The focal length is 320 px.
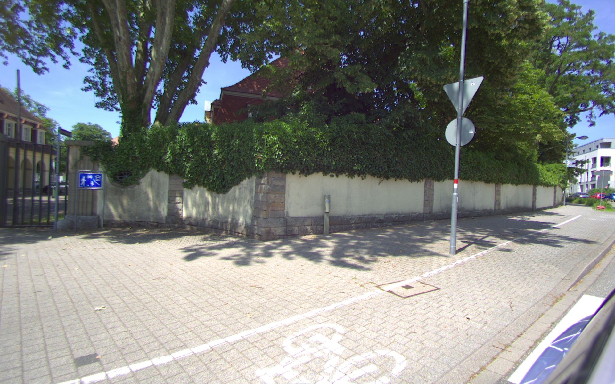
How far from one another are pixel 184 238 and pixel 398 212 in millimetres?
6867

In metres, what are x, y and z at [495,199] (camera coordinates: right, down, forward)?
(9.10, 0.49, 15.04)

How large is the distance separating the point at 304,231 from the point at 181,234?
3564 mm

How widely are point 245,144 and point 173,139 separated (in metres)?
3.40

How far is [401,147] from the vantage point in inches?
411

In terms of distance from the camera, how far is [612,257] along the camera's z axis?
7.09m

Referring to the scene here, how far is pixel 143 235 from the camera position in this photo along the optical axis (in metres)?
9.08

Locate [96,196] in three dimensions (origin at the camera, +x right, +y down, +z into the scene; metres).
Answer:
(-7.07, 0.27, 10.86)

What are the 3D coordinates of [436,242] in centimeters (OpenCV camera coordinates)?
(324, 128, 776)

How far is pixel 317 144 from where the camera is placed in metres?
8.74

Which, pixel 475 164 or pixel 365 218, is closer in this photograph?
pixel 365 218

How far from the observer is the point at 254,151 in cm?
817

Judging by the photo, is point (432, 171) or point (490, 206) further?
point (490, 206)

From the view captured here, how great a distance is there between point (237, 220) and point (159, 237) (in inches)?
82.9

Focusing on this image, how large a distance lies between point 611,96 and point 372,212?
2627 cm

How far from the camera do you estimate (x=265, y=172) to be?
8185 millimetres

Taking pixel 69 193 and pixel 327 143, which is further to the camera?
pixel 69 193

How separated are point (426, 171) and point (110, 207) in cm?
1106

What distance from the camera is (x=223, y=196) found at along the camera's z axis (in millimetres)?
9742

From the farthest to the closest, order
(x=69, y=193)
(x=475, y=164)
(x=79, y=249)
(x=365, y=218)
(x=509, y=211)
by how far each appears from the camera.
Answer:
1. (x=509, y=211)
2. (x=475, y=164)
3. (x=69, y=193)
4. (x=365, y=218)
5. (x=79, y=249)

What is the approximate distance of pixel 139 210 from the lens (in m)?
10.9

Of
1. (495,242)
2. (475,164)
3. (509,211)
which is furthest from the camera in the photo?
(509,211)

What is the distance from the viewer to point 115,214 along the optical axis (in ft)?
35.9
